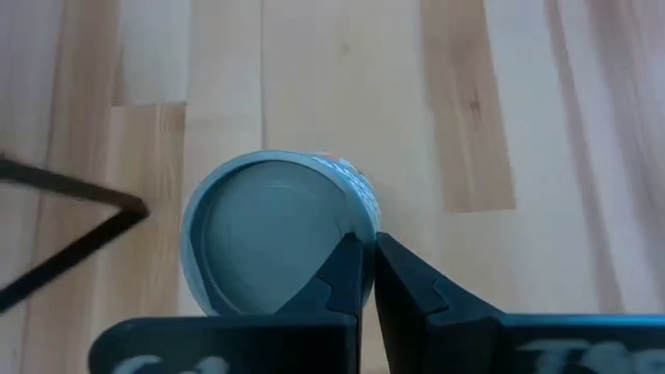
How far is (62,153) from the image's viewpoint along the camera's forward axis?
0.18 m

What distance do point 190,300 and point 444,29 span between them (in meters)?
0.20

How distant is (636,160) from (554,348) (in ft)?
0.63

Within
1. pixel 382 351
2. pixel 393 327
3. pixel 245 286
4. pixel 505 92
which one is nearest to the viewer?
pixel 393 327

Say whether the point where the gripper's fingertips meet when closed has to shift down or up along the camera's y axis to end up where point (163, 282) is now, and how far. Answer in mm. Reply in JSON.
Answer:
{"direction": "down", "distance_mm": 28}

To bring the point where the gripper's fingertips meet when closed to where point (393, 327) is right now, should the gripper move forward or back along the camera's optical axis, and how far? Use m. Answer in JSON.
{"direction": "back", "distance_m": 0.030}

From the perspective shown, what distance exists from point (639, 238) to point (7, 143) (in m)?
0.34

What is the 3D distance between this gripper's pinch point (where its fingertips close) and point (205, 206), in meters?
0.06

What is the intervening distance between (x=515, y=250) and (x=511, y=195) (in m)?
0.03

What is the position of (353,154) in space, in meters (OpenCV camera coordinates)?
(0.010, -0.019, 0.178)

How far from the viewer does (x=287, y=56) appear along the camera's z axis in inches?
7.48

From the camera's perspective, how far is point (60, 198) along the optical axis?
17.9 cm

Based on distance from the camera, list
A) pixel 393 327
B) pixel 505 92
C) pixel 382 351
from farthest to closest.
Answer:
pixel 505 92
pixel 382 351
pixel 393 327

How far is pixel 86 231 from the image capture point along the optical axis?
0.17 m

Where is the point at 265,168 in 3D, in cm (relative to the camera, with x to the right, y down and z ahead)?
(-2.3, -0.7, 11.1)

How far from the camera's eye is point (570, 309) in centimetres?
16.1

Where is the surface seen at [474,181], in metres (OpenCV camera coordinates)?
(0.072, -0.005, 0.174)

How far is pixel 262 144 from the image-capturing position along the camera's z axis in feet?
0.59

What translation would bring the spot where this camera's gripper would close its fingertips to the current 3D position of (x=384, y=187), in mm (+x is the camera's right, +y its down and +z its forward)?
(15, -20, 65)

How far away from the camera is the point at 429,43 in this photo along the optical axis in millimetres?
189

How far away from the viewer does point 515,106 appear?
0.591 feet

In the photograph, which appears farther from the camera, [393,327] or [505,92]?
[505,92]

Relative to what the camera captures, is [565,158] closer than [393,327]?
No

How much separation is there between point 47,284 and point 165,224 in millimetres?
67

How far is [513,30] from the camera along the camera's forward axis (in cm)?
18.8

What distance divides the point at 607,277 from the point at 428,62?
142mm

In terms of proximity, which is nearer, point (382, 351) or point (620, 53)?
point (382, 351)
